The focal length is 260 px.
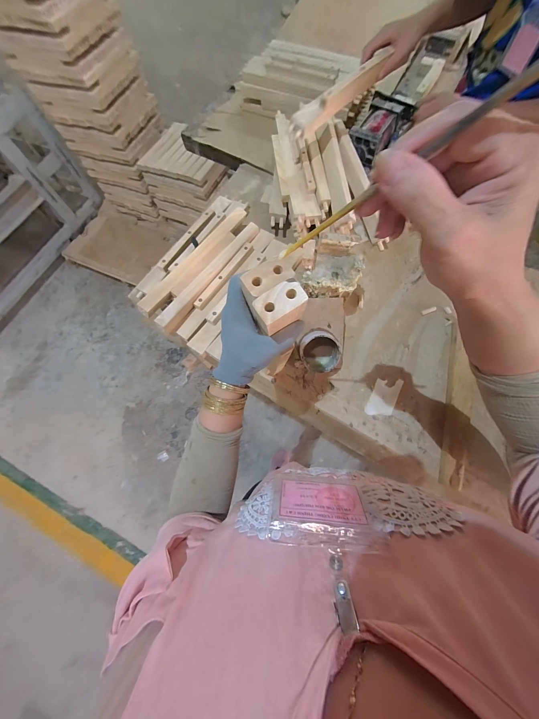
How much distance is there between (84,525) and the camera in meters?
1.30

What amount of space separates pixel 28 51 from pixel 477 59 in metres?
1.82

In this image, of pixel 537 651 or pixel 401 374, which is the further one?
pixel 401 374

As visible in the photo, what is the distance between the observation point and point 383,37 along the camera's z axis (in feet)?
2.04

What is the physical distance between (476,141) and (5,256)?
96.83 inches

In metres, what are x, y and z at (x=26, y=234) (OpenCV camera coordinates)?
(-1.599, -0.824, 1.679)

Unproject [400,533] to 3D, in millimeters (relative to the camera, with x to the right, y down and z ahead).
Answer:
(109, 145, 213)

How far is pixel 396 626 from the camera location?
152 mm

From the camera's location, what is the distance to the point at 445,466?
51.0cm

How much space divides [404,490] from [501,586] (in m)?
0.09

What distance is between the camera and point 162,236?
1.75 m

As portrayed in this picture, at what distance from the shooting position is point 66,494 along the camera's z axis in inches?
50.83

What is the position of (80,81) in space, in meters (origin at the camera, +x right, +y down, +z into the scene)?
(-0.846, -1.244, 1.143)

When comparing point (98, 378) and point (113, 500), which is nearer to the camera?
point (113, 500)

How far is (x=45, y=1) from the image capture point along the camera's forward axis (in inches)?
38.51

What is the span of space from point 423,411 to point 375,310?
264mm

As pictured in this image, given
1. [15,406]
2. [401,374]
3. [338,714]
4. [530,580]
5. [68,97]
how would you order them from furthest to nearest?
[15,406], [68,97], [401,374], [530,580], [338,714]

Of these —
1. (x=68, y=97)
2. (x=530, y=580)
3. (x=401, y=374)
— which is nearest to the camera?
(x=530, y=580)

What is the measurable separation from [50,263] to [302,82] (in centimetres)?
194.6

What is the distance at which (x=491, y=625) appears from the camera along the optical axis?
15.0cm

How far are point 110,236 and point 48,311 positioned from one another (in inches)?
25.73

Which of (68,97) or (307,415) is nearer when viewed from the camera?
(307,415)

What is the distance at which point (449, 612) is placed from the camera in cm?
15.6
